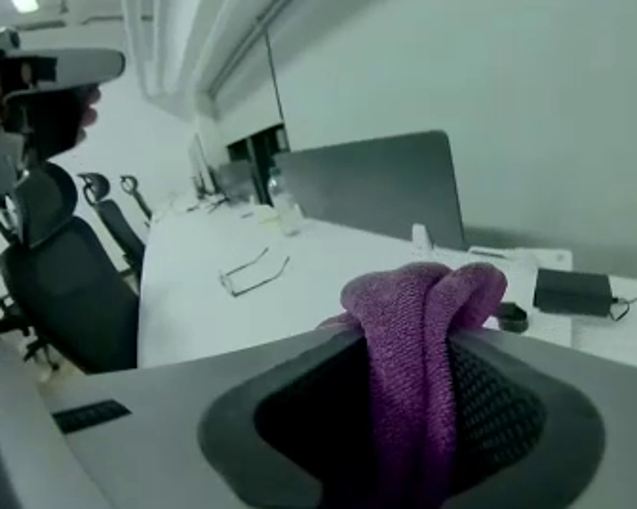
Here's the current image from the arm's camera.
Question: Need depth of the spot at (535, 118) from the camera. (in meters)
Answer: 0.473

Question: Less than 0.34 m between the lens and the spot at (219, 301)? Answer yes or no.
Answer: No.

Question: I'm trying to figure out how much farther back the spot at (147, 166) is than the spot at (617, 67). Any idea? (in meters)
Answer: 3.035

Question: Is the spot at (442, 78) less than 0.3 m out from the lens? Answer yes or no.
Answer: No.

